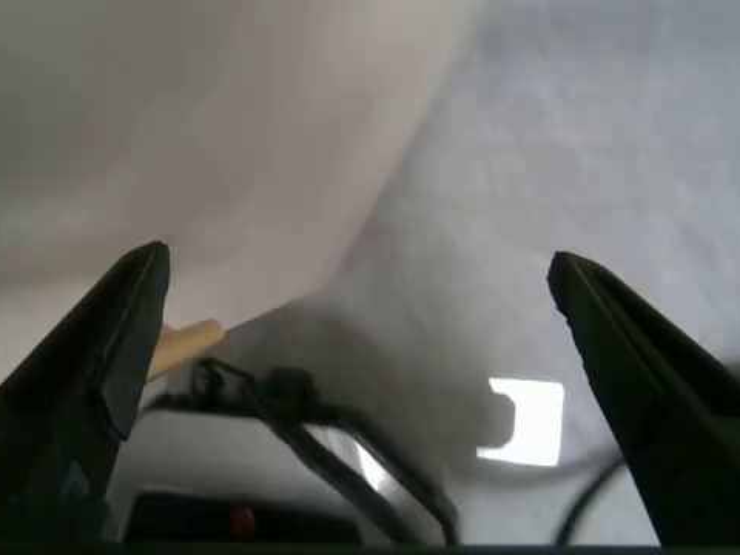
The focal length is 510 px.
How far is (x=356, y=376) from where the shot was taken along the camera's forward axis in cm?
77.4

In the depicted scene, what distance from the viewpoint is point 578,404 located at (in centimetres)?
74.0

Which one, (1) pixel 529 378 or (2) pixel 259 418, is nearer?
(2) pixel 259 418

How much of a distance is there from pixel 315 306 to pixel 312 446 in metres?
0.283

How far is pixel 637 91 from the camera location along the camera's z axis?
707 mm

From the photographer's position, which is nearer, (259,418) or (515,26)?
(259,418)

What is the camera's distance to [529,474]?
76.2 cm

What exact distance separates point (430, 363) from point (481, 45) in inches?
17.95

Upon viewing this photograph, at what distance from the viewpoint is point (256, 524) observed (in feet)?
1.762

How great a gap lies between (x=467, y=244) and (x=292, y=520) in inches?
16.90

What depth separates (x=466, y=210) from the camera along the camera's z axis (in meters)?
0.734

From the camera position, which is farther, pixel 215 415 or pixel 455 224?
pixel 455 224

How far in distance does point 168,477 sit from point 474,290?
46.6 centimetres

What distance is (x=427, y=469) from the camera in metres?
0.777

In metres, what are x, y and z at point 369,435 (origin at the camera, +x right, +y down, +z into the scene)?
(-0.002, 0.170, 0.549)

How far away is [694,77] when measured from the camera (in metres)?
0.700

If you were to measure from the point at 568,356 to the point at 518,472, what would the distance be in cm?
18.7

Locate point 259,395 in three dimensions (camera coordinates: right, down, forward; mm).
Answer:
(-118, 125, 532)

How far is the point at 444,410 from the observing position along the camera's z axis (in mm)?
763

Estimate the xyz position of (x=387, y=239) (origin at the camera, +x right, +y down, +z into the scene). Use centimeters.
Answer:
(2.4, -5.6, 75.0)

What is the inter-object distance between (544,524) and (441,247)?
43.6cm
